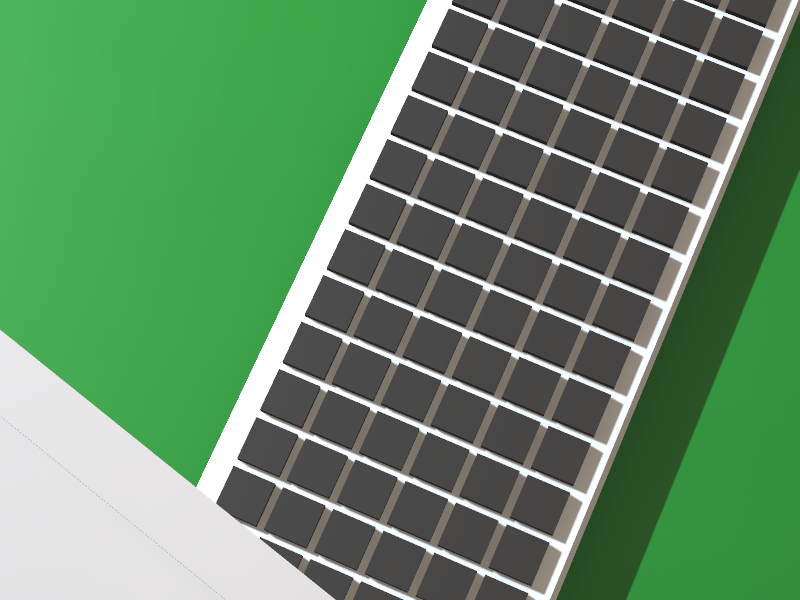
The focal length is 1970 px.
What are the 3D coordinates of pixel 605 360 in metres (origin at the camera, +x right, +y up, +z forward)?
(0.073, -0.021, 0.695)

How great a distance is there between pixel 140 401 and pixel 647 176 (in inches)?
7.93

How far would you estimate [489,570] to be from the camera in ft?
2.22

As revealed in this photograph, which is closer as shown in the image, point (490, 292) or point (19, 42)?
point (490, 292)

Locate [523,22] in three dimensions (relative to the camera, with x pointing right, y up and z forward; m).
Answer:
(0.046, 0.103, 0.734)

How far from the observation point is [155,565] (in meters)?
0.28

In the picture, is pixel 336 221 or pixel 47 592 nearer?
pixel 47 592

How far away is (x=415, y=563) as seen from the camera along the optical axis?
2.213 ft

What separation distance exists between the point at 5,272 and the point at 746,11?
0.29m

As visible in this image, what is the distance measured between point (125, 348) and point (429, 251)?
4.56 inches

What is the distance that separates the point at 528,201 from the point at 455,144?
3.4cm

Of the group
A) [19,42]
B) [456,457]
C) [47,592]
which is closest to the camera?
[47,592]

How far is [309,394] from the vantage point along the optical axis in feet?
2.27

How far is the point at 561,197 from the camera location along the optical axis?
0.71m

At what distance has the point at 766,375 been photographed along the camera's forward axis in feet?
2.33

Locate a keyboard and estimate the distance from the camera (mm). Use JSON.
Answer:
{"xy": [492, 292], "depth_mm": 703}

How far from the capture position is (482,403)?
2.267ft

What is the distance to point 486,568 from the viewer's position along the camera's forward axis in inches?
26.65
